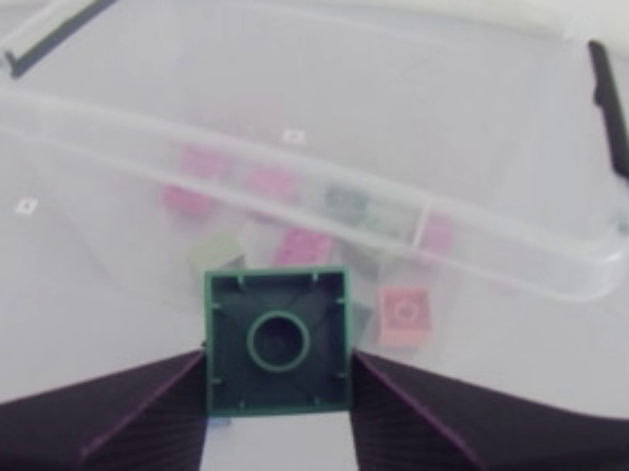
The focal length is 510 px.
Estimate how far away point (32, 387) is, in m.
0.281
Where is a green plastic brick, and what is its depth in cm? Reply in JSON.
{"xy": [274, 309], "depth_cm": 10.3}
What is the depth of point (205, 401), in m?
0.097
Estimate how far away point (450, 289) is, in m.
0.186
